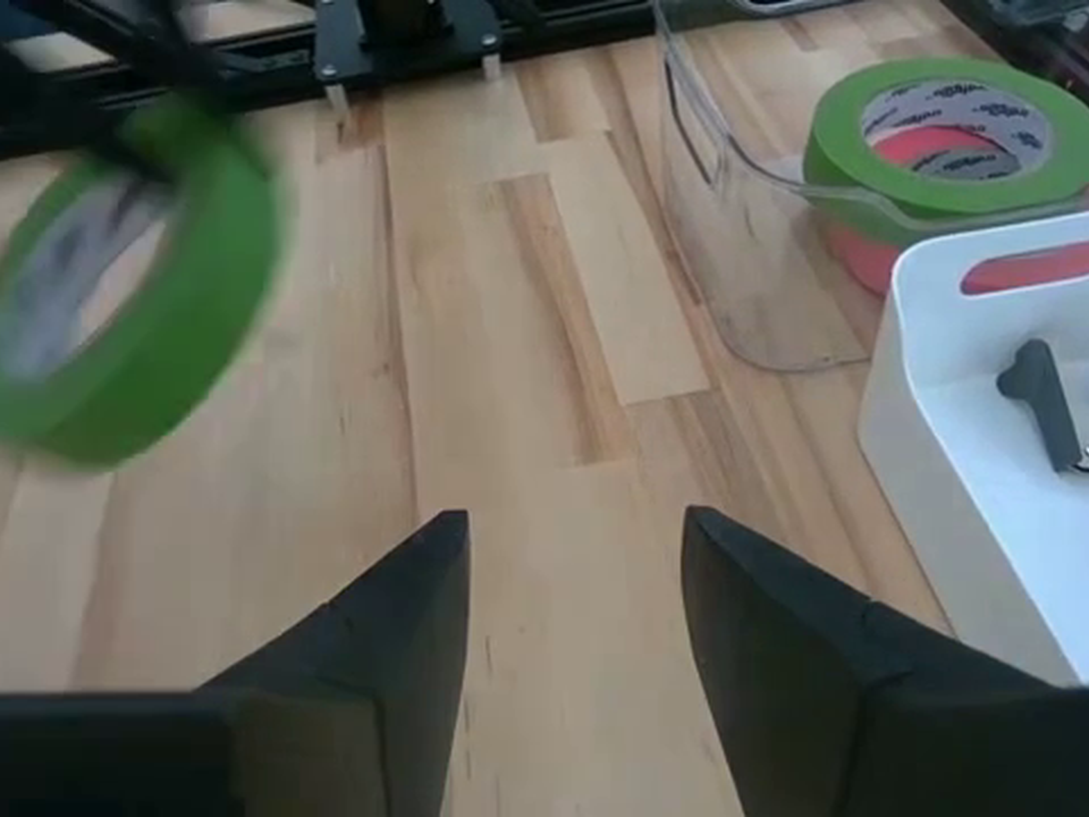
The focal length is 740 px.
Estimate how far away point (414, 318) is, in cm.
36.9
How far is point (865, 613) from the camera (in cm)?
7.2
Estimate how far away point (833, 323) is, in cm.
33.8
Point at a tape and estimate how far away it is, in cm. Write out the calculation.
Pixel: (80, 400)
Edge pixels: (34, 447), (222, 123)
Size in the image = sqrt((222 - 34)**2 + (447 - 123)**2) = 375 px
True size ~ 9.8 cm
Distance from the camera = focal length * true size / size in the image = 740 * 9.8 / 375 = 19.3 cm
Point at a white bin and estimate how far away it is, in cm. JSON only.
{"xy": [1078, 591], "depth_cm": 25.3}
